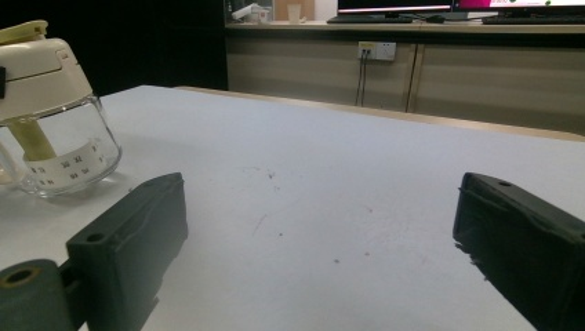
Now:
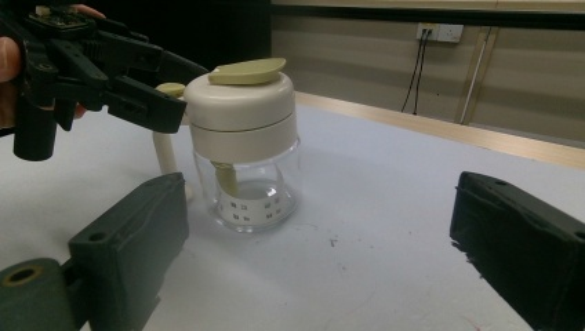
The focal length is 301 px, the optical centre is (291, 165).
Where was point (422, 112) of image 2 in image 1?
hidden
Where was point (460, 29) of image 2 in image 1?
[393, 49]
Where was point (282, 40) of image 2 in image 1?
[237, 62]
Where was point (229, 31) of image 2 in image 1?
[186, 51]
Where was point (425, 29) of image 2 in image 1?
[364, 50]
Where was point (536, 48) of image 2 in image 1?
[454, 64]
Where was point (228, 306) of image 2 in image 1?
[187, 216]
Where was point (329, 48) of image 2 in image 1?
[281, 69]
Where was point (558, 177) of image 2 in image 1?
[444, 131]
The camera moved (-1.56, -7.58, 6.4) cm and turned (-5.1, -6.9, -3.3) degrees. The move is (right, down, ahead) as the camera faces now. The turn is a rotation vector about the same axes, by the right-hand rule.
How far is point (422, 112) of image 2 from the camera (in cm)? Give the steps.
In image 1: hidden, so can't triangulate
Depth ≈ 145.9 cm
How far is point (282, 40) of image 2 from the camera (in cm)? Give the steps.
In image 1: (237, 62)
Lens distortion: small
Without the rotation = (237, 62) rotated by (5.1, 6.9, 3.3) degrees = (279, 31)
Disparity in y = 31 - 40 = -9 px, too small to triangulate
Depth ≈ 163.7 cm
